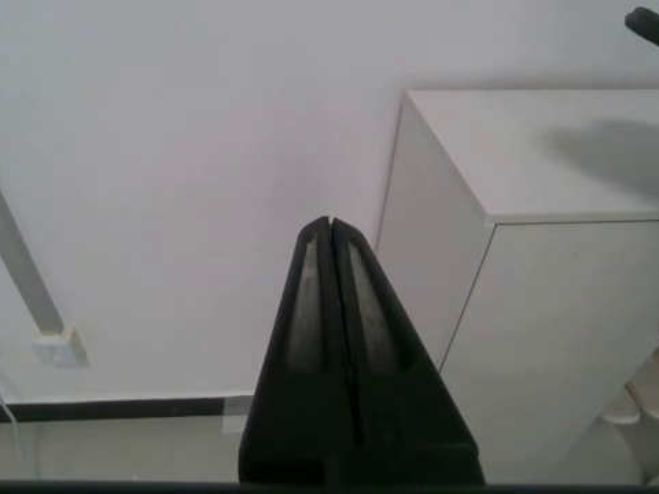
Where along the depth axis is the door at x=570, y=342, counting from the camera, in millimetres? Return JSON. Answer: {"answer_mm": 551}
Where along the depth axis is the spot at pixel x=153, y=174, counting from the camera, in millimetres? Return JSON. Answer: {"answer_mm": 675}
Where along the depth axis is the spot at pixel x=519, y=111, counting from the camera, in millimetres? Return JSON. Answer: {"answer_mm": 583}
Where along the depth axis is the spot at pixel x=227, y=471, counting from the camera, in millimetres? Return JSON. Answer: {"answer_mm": 992}
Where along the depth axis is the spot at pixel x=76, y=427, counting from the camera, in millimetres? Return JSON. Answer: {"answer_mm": 1056}
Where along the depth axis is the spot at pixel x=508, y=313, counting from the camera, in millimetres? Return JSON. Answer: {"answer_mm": 490}
